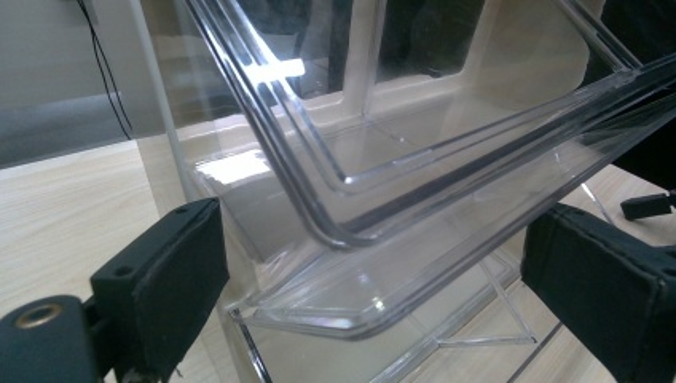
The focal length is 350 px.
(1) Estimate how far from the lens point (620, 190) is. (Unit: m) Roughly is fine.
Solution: 0.44 m.
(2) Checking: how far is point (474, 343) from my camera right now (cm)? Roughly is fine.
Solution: Roughly 25 cm from the viewpoint.
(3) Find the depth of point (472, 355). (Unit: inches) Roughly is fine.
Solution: Close to 10 in.
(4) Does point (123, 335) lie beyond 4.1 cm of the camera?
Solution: Yes
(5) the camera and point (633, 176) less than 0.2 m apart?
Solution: No
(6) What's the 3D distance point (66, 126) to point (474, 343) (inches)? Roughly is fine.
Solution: I'd say 59 in.
